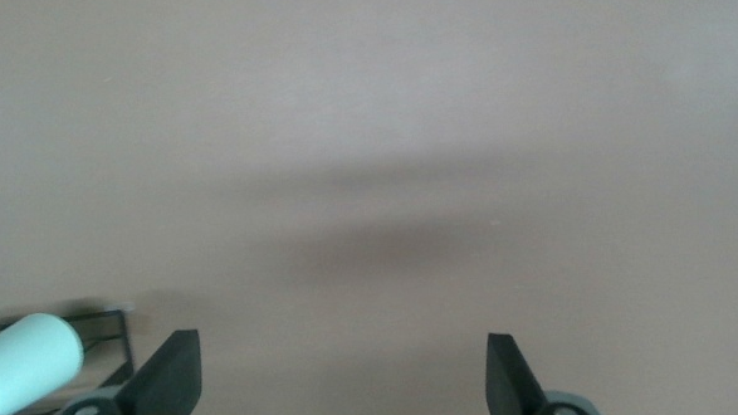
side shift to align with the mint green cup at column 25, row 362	Left by 294 mm.
